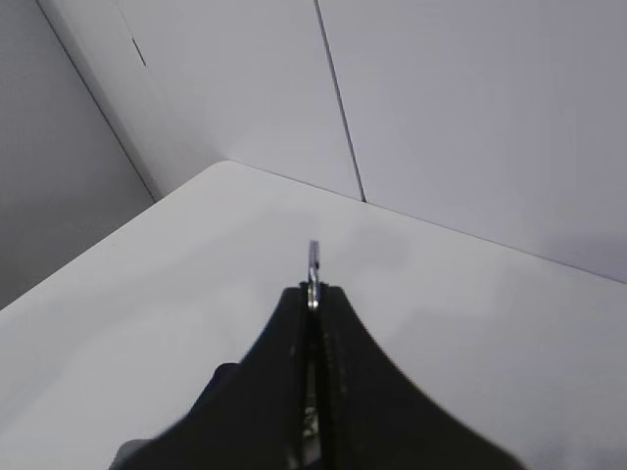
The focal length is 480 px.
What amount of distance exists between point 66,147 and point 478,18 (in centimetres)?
96.1

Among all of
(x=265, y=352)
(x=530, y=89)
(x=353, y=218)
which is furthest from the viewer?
(x=353, y=218)

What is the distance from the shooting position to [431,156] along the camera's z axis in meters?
0.477

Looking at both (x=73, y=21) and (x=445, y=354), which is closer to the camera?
(x=445, y=354)

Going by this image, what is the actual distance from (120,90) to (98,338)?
23.41 inches

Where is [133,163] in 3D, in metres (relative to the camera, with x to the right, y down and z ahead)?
(-0.466, -0.138, 1.237)

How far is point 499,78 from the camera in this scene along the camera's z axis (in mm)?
370

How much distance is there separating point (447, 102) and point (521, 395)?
243 mm

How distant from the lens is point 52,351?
0.582 meters

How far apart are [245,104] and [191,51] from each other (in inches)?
4.30

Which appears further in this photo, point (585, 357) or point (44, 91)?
point (44, 91)

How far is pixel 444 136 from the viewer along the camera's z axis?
0.449 metres

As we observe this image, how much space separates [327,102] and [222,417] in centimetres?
49.8

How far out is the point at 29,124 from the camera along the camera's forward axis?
976 millimetres

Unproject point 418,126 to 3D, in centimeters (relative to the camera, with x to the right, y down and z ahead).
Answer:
(9.9, -8.7, 46.3)

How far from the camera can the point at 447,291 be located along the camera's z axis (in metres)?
0.465

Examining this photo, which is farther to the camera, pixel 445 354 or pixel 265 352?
pixel 445 354

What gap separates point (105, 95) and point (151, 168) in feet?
0.655

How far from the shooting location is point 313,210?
642mm

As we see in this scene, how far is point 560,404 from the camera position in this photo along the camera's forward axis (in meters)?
0.348

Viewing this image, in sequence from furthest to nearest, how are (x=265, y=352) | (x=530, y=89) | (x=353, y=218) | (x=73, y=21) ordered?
(x=73, y=21) > (x=353, y=218) > (x=530, y=89) > (x=265, y=352)

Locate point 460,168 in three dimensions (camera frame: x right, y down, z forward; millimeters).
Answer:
(139, -46, 460)

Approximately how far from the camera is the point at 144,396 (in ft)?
1.584
